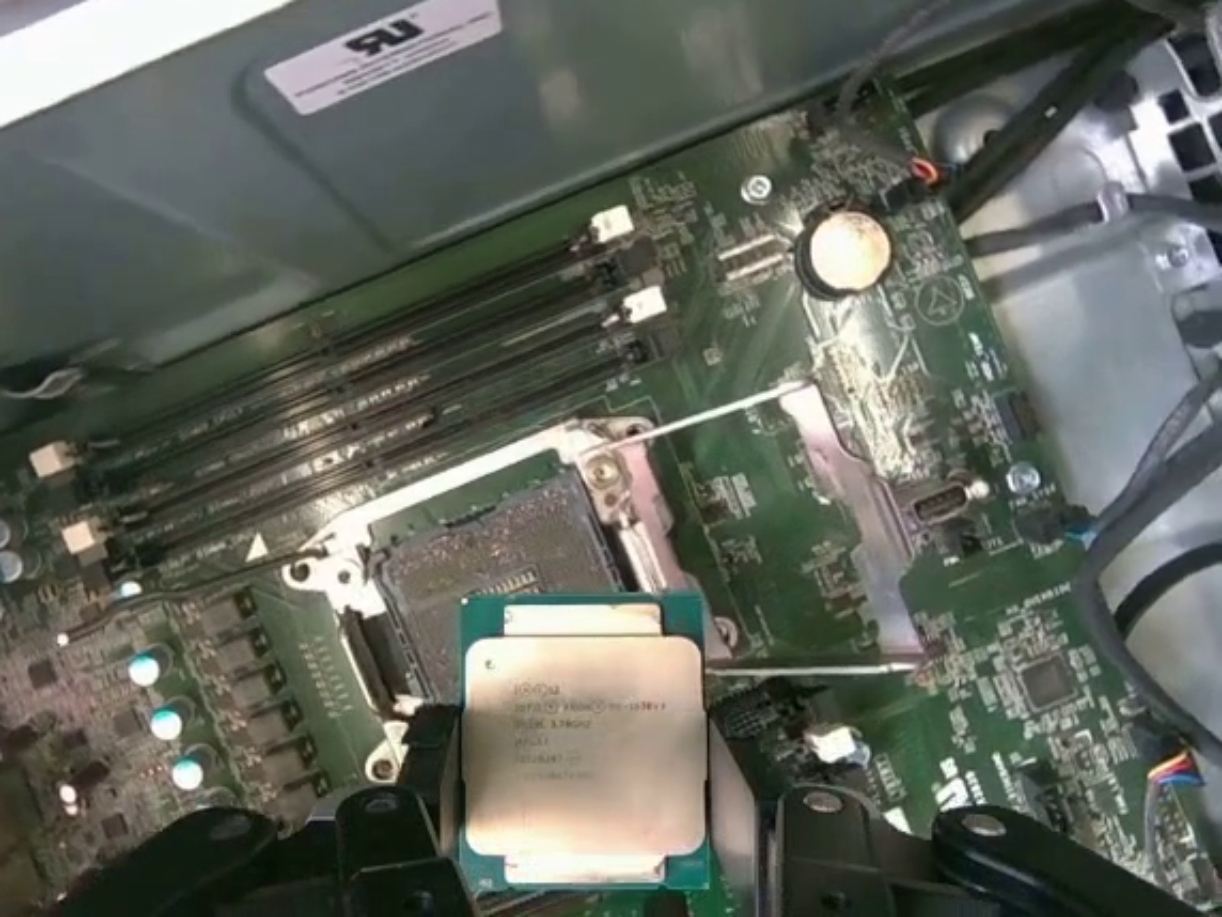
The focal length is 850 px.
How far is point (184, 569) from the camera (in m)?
0.22
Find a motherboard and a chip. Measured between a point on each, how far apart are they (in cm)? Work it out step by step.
Motherboard: pixel (721, 377), depth ≈ 21.9 cm
Chip: pixel (541, 541), depth ≈ 21.6 cm
Offset across the image ≈ 6.2 cm
Depth offset = 21.9 - 21.6 = 0.3 cm
Total distance = sqrt(offset across the image^2 + depth offset^2) = sqrt(6.2^2 + 0.3^2) = 6.2 cm
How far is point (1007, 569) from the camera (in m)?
0.22
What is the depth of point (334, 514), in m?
0.22
